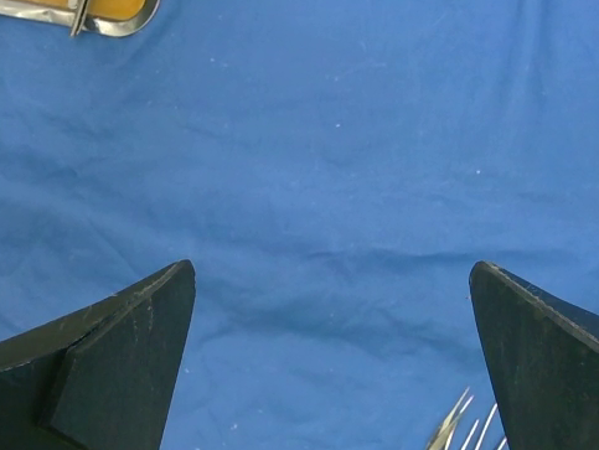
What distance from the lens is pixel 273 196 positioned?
0.408 meters

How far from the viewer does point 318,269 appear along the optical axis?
40.3 cm

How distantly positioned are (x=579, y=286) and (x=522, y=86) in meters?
0.167

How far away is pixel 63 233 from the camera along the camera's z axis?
0.437 meters

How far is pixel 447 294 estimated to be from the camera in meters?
0.388

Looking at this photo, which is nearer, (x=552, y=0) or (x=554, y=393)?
(x=554, y=393)

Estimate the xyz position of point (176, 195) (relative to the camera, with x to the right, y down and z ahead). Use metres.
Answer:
(-0.103, -0.025, 0.420)

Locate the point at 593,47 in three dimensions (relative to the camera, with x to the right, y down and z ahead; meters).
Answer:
(0.234, -0.141, 0.366)

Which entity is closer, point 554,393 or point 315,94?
point 554,393

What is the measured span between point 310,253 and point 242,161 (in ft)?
0.313

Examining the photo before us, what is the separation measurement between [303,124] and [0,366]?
349 millimetres

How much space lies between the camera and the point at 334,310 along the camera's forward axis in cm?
40.3

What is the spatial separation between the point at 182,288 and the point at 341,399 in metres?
0.304

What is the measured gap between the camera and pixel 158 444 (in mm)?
124

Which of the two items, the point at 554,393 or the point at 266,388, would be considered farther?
the point at 266,388

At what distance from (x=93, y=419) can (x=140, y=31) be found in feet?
1.308

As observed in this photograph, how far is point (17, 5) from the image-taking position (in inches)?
17.11

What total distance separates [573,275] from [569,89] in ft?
0.488

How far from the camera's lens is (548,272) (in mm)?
376

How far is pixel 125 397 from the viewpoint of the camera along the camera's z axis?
10.5cm

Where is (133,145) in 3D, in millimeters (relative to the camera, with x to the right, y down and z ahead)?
(-141, -68, 425)
